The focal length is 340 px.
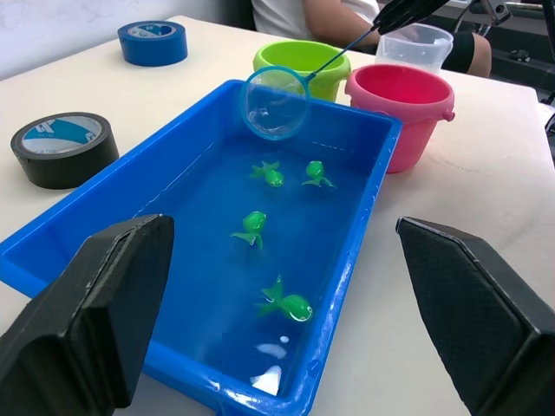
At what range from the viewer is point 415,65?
1.317ft

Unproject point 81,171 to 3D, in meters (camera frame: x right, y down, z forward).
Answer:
(-0.179, -0.034, 0.317)

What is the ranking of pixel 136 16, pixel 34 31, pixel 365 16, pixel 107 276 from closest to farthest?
pixel 107 276 < pixel 34 31 < pixel 136 16 < pixel 365 16

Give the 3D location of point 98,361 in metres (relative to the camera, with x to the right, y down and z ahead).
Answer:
(-0.031, 0.028, 0.061)

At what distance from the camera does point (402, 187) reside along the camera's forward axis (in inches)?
14.28

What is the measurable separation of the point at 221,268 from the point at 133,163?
0.101m

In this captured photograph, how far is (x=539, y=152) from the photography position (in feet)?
1.412

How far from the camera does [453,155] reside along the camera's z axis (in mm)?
415

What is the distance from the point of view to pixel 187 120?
0.294m

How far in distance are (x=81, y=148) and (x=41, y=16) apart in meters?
0.413

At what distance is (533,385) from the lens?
58 millimetres

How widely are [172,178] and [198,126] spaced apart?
0.053 meters

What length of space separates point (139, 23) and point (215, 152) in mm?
429

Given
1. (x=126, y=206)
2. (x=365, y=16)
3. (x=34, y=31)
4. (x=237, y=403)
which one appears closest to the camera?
(x=237, y=403)

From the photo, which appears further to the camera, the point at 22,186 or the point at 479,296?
the point at 22,186

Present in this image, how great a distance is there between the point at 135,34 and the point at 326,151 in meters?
0.463

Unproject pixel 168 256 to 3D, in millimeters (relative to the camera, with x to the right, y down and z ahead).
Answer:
(-31, 14, 100)

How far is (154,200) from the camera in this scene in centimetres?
29.3

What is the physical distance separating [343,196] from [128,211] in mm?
188

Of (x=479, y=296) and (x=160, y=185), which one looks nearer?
(x=479, y=296)

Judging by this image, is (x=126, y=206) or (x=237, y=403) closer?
(x=237, y=403)

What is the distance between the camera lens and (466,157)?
41.5cm

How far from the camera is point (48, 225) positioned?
20.4 cm
